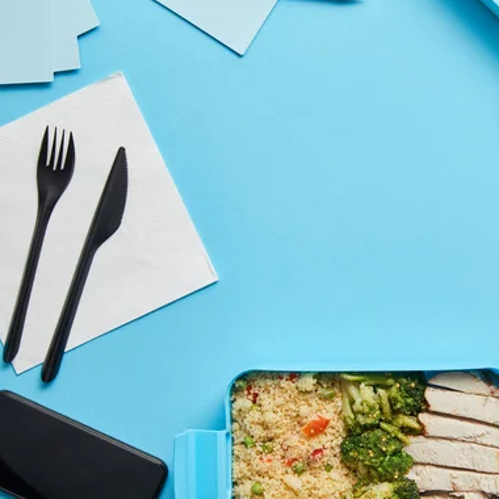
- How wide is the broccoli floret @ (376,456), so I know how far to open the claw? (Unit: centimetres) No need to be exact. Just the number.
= 4
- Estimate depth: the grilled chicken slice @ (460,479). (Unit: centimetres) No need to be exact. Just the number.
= 78
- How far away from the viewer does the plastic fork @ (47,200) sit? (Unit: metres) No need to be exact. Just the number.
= 0.81
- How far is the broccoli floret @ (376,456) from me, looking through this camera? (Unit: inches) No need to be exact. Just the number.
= 30
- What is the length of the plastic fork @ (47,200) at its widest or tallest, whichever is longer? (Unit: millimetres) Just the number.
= 165
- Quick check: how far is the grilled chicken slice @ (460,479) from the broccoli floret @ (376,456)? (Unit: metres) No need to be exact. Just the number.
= 0.06
